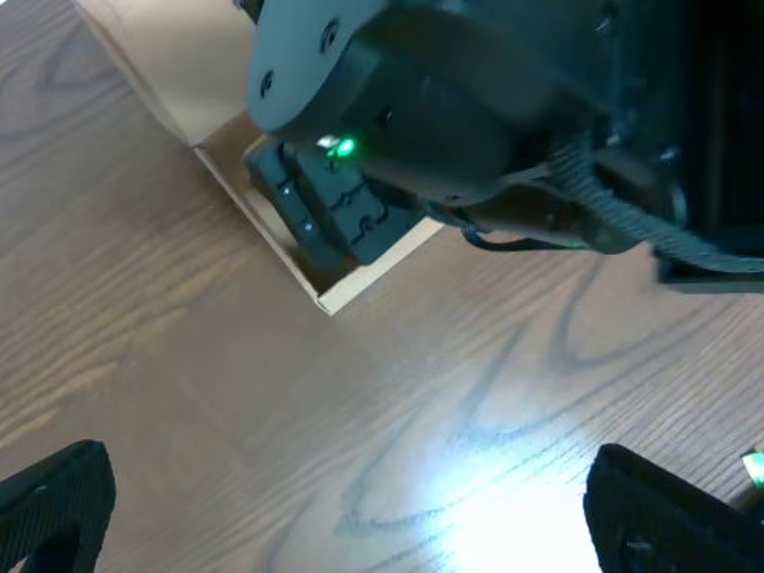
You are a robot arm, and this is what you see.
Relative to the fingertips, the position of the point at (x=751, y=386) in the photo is higher.
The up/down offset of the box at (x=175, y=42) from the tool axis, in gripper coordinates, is 0.068 meters up.
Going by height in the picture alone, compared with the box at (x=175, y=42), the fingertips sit lower.
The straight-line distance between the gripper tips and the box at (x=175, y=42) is 0.361 meters.
